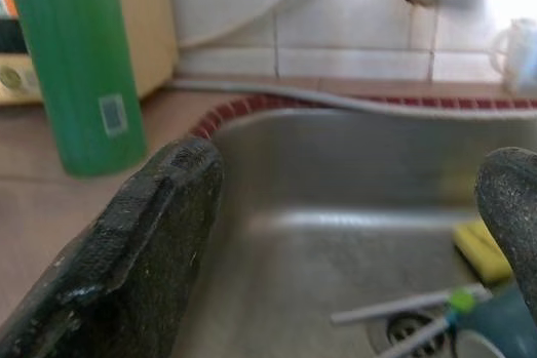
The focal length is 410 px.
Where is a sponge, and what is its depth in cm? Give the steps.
Location: (473, 238)
Edges: (463, 223), (498, 280)
Apparent size = sqrt((498 - 463)^2 + (280 - 223)^2) = 67 px
Actual size ≈ 6.8 cm
Distance = focal length * actual size / apparent size = 410 * 6.8 / 67 = 41.6 cm
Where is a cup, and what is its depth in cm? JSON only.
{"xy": [500, 343], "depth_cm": 28.0}
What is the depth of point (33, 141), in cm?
34.8
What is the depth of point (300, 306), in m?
0.394
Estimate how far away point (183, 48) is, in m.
0.511
